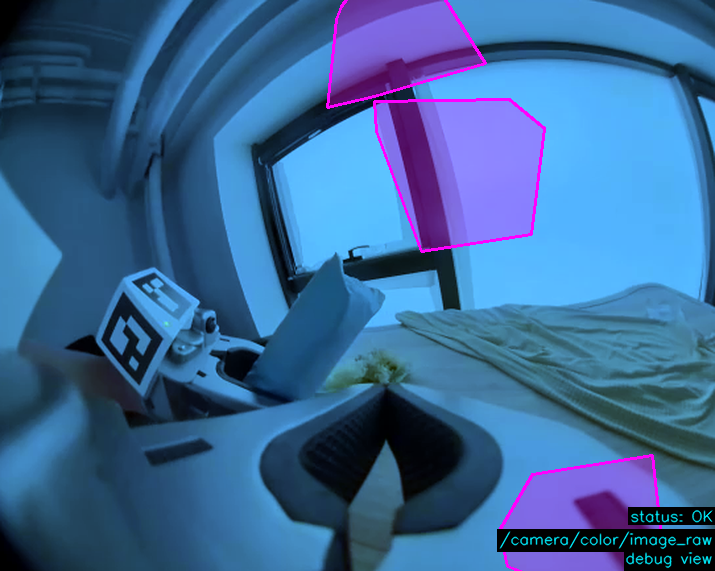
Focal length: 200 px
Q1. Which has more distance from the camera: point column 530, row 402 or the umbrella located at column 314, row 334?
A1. point column 530, row 402

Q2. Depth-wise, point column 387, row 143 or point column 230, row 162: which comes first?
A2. point column 387, row 143

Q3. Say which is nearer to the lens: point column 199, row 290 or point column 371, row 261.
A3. point column 371, row 261

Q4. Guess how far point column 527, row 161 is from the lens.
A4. 56.5 cm

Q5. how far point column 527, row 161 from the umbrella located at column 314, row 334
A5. 99.7 cm

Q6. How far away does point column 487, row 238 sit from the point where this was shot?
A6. 73.6 cm

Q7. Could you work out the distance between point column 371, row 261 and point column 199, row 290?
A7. 121.8 cm

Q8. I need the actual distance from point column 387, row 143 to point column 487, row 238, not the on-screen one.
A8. 63.2 cm

